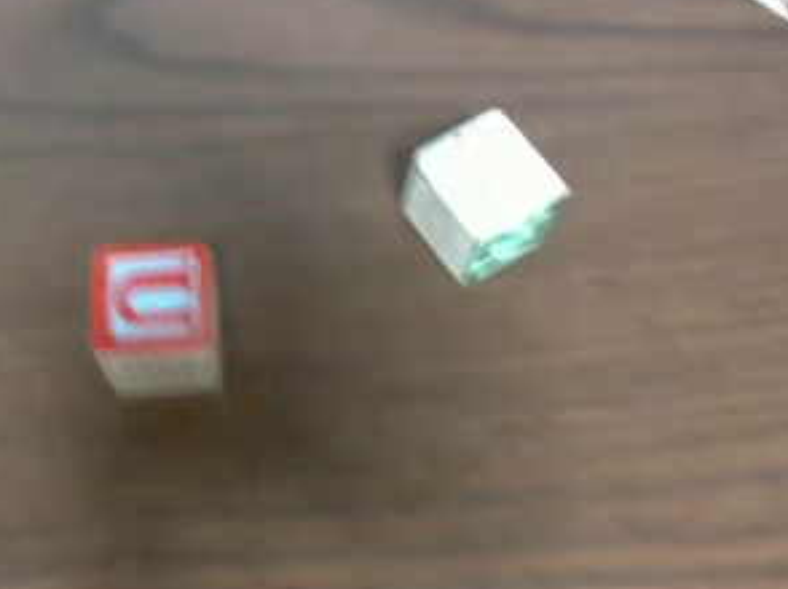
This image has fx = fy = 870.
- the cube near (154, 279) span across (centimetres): 3
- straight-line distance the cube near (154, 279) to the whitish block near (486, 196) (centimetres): 9
